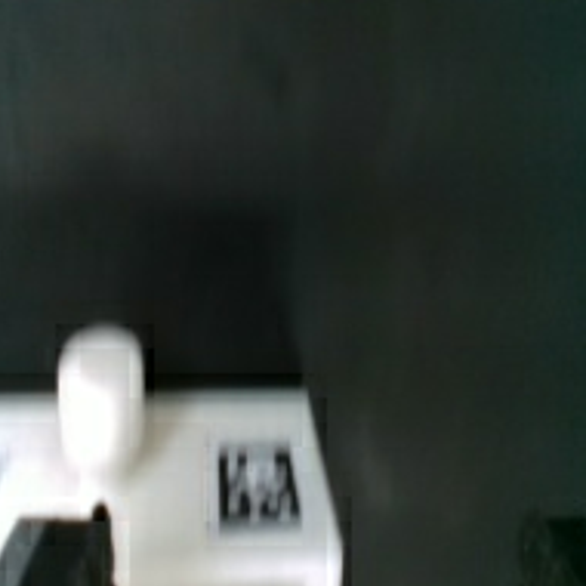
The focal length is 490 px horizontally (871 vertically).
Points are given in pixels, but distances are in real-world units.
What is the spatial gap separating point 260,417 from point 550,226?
3.77 inches

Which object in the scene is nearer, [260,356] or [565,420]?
[260,356]

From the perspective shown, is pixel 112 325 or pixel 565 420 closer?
pixel 112 325

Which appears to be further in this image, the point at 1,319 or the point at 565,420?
the point at 565,420

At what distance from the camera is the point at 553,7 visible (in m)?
0.140

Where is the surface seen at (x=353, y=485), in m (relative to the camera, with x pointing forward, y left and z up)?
(0.161, -0.020, -0.036)

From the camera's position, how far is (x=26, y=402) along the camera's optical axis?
13.7 cm

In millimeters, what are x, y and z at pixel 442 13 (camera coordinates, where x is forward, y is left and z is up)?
(135, -41, 43)

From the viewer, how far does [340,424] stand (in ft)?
0.511

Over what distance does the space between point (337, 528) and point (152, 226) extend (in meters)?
0.083

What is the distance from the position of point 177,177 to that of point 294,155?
32mm

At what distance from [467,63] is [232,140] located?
0.219 feet

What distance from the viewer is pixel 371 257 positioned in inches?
5.74

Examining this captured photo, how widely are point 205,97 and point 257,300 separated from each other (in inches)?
1.41

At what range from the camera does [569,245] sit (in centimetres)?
15.6

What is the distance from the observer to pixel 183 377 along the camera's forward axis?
14.4 cm

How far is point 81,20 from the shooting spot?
12.0 centimetres

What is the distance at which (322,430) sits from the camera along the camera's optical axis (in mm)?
155

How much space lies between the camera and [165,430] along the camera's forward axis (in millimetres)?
145

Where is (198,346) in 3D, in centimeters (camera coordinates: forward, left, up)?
(14.3, 2.8, -0.9)

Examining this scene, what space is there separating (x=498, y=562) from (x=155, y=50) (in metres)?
0.151
